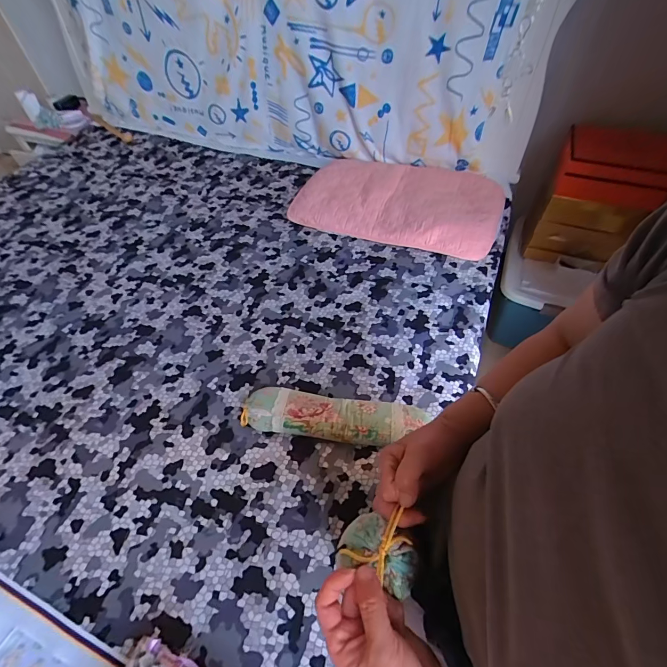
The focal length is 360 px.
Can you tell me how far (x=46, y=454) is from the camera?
763 millimetres

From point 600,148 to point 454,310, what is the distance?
0.762 meters

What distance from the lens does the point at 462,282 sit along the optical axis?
1062 mm

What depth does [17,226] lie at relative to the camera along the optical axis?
141.1 centimetres

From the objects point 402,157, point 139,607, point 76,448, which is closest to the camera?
point 139,607

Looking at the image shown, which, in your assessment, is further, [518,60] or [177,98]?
[177,98]

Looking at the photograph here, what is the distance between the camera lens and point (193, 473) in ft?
2.347

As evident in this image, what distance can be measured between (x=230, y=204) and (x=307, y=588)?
52.10 inches

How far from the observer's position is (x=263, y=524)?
0.653 meters

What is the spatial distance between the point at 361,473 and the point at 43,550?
595mm

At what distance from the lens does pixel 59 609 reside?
0.589m

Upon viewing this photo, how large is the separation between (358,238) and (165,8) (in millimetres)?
1542

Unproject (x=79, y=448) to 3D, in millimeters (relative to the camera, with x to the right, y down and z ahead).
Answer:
(-544, 247, 766)

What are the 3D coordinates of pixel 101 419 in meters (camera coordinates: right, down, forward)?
(-0.522, 0.194, 0.804)

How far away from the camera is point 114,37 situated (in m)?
1.833

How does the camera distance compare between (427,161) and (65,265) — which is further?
(427,161)

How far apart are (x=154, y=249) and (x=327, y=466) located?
0.986 m

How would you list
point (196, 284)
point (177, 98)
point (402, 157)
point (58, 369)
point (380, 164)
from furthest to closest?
point (177, 98), point (402, 157), point (380, 164), point (196, 284), point (58, 369)

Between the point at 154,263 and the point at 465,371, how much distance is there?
1025 millimetres

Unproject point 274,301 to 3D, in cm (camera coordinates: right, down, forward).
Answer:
(-16.9, -9.3, 102.6)

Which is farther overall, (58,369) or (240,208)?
(240,208)

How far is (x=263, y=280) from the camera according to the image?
3.590 ft

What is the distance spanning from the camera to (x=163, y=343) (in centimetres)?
94.8
